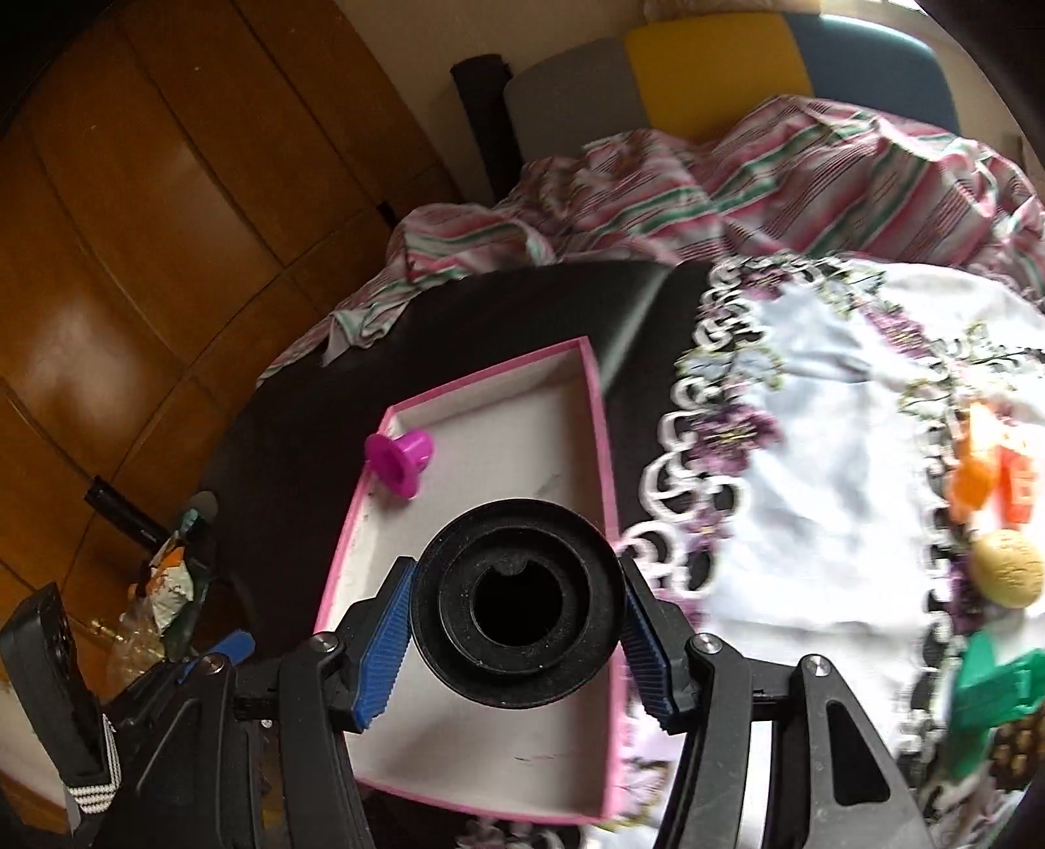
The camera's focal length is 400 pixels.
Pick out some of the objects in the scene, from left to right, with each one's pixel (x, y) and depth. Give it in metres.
- magenta plastic suction cup: [398, 463]; 0.296 m
- pink white box: [533, 424]; 0.300 m

